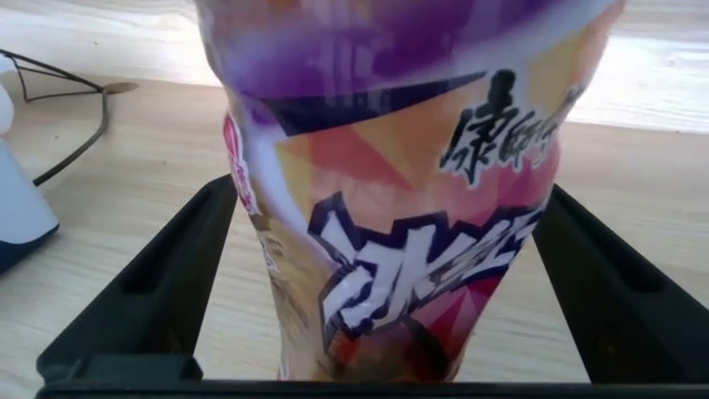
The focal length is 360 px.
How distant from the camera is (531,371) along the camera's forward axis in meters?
0.163

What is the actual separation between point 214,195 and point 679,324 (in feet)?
0.370

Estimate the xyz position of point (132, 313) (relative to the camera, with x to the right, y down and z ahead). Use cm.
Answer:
(-4.2, 2.2, 7.0)

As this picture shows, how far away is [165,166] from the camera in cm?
30.8

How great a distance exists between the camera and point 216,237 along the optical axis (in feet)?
0.340

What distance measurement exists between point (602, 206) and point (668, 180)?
0.078m

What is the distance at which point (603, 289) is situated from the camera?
8.1 centimetres

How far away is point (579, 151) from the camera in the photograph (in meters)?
0.321

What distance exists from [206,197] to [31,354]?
14.6 cm

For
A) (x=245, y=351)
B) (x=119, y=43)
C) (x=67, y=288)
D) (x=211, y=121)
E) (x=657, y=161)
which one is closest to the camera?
(x=245, y=351)

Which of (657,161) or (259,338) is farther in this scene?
(657,161)

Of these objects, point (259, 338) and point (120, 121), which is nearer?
point (259, 338)

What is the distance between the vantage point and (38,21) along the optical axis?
19.85 inches

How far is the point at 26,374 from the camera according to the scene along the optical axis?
16.4 cm

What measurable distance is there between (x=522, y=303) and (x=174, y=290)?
0.174 meters

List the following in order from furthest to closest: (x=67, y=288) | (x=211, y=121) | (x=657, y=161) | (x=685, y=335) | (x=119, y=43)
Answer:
(x=119, y=43) > (x=211, y=121) > (x=657, y=161) > (x=67, y=288) > (x=685, y=335)

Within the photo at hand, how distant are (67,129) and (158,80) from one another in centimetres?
15.8

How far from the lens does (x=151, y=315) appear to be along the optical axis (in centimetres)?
7.0

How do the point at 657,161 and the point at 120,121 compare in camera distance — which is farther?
the point at 120,121

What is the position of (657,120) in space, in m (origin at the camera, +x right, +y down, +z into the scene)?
(0.295, -0.074, 0.352)

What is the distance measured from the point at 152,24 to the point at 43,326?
402 mm

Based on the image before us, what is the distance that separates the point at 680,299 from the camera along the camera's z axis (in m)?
0.073

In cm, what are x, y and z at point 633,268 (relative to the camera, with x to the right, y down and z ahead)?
(6.3, 1.6, 8.1)
